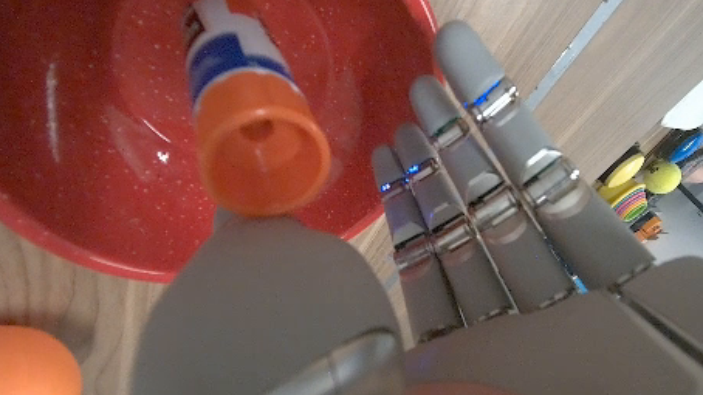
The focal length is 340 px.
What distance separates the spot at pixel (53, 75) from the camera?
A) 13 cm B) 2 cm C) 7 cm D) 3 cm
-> A) 13 cm
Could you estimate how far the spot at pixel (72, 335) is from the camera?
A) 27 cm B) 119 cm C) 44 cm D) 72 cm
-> A) 27 cm
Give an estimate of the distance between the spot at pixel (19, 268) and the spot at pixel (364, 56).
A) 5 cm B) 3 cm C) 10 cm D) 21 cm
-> D) 21 cm
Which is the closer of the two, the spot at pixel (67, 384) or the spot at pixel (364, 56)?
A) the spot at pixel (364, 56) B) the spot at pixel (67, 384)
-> A) the spot at pixel (364, 56)
